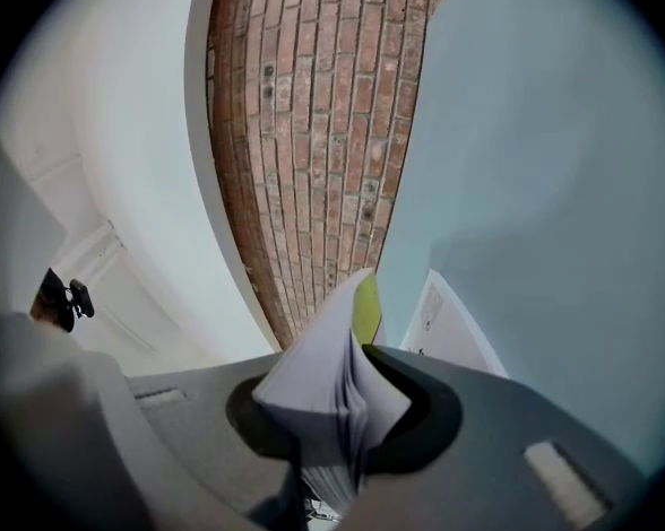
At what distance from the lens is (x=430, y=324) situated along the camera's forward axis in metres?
0.162

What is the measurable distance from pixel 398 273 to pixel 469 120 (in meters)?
0.323

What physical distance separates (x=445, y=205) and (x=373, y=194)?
37.4cm

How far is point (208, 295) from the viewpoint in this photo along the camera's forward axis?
96.8cm

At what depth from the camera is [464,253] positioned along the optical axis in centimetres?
13.6

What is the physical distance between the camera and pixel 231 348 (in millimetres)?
1745

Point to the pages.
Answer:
(325, 401)

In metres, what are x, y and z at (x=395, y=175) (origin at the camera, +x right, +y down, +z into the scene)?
(0.189, -0.276, 0.470)

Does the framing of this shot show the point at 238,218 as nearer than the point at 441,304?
No

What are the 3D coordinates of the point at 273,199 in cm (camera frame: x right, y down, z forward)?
(-22.6, -24.7, 61.3)

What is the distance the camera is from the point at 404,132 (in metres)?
0.383

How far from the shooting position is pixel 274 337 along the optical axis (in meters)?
1.351

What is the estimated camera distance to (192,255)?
0.737m

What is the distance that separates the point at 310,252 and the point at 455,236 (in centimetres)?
63.1

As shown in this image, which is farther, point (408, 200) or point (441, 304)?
point (408, 200)

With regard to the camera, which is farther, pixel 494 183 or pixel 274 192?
pixel 274 192

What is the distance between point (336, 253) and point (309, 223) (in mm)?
170

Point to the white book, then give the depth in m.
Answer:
(452, 328), 0.120 m

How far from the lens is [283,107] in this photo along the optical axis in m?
0.398
